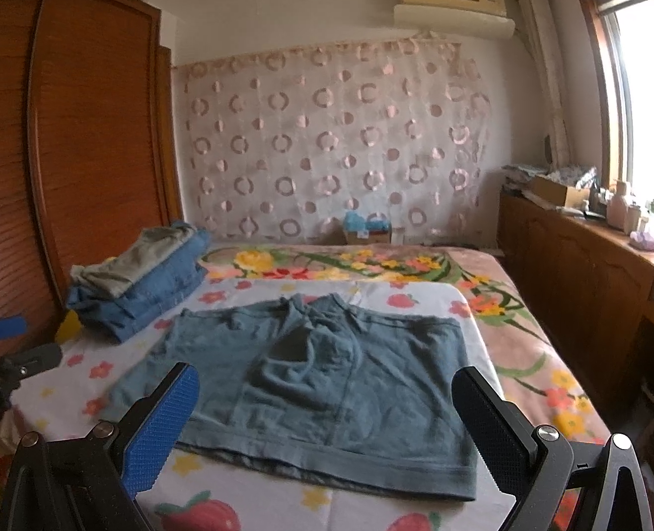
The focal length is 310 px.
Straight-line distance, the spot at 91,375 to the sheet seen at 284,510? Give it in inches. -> Close to 13.3 inches.
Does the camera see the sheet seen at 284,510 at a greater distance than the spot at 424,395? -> nope
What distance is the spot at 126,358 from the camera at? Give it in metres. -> It's about 0.366 metres away.
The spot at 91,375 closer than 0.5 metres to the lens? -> yep
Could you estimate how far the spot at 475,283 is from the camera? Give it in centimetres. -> Approximately 113.6 centimetres.
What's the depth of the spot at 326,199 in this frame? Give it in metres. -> I'd estimate 2.188 metres.
